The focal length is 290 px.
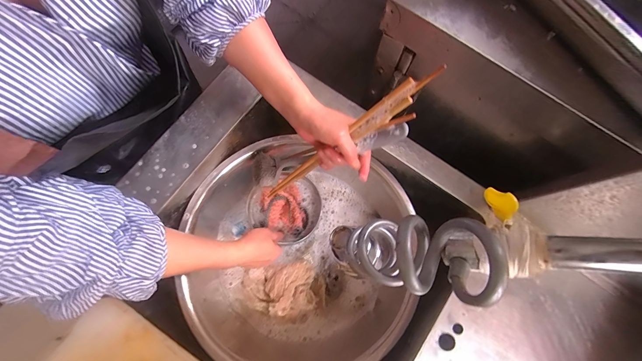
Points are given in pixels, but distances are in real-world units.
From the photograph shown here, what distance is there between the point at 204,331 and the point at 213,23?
1.382 feet

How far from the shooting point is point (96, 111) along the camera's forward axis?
0.29 metres

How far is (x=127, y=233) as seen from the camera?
0.31 meters

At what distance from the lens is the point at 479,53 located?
0.32 metres

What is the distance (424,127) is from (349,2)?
1.17 meters

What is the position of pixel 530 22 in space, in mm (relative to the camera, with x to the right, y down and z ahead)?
(246, -185, 339)

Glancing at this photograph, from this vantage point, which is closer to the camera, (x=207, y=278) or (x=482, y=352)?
(x=482, y=352)

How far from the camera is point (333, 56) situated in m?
1.43

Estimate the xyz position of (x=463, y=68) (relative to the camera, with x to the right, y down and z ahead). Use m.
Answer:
(0.179, -0.141, 0.363)

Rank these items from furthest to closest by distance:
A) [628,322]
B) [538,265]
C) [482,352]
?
[628,322], [482,352], [538,265]

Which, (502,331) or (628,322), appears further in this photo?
(628,322)

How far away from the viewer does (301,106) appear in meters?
0.37

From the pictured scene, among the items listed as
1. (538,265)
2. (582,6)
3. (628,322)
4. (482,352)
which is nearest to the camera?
(538,265)

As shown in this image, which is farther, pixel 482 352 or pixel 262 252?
pixel 262 252

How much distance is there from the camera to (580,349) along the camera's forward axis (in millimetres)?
392

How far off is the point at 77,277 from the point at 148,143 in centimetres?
32.9

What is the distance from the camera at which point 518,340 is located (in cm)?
38.6

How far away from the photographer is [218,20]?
33.0 cm

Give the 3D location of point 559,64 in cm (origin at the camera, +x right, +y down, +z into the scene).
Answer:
(26.6, -12.9, 32.2)

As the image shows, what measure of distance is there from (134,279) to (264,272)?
0.828 ft

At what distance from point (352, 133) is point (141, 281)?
0.30 metres

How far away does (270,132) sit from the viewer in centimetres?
55.9

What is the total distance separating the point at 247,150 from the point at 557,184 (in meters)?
0.44
